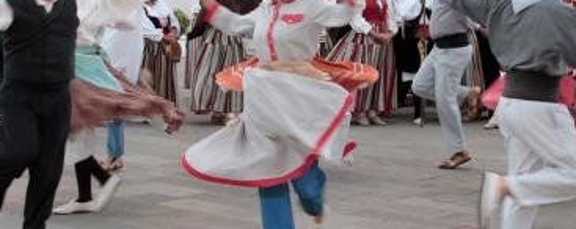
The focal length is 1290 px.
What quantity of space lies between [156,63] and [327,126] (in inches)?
251

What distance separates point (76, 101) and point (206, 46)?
5.27 meters

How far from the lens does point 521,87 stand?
19.2 feet

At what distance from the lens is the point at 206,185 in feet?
28.8

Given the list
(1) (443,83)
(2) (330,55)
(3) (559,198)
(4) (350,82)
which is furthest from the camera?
(2) (330,55)

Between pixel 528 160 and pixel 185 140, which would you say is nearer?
pixel 528 160

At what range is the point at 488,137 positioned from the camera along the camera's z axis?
11.9 metres

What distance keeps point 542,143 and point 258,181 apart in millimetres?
1409

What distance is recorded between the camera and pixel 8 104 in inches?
256

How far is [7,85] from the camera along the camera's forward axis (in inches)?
258

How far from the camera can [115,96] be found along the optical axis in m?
7.56

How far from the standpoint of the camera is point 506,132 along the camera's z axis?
5968 millimetres

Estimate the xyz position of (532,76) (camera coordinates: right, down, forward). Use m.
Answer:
(1.11, -0.17, 5.81)

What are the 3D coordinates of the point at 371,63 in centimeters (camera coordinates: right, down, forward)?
(83, -51, 1288)

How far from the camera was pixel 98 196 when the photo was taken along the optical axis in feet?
25.7

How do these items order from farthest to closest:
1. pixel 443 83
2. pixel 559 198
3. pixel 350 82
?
1. pixel 443 83
2. pixel 350 82
3. pixel 559 198

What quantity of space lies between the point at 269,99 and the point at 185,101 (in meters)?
8.35

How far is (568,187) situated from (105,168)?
12.7 ft

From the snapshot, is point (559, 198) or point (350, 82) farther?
point (350, 82)

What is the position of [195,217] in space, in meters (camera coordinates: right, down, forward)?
(-0.54, 0.60, 7.67)

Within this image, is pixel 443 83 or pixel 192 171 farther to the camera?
pixel 443 83

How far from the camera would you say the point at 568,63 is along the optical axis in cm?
578
